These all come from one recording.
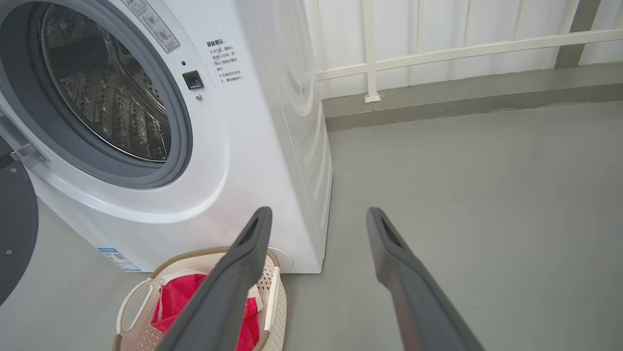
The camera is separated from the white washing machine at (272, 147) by 32.0 cm.
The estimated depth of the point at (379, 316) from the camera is 42.8 cm.
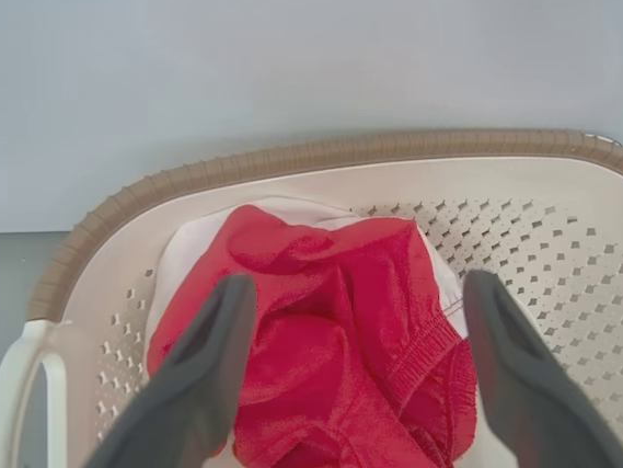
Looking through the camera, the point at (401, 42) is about 17.8 cm away.
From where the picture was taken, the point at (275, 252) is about 20.2 cm away.
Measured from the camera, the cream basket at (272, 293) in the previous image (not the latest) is 35.8 cm away.
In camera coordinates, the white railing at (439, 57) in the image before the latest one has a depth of 88.2 cm.
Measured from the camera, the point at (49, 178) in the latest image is 24.8 cm away.
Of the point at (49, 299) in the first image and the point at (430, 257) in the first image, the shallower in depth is the point at (430, 257) in the first image.
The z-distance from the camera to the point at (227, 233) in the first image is 45.6 cm.
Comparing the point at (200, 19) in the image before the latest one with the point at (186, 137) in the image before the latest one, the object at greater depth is the point at (186, 137) in the image before the latest one.
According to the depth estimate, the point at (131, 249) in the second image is 22.7 cm from the camera.
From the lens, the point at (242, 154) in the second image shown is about 24.0 cm away.
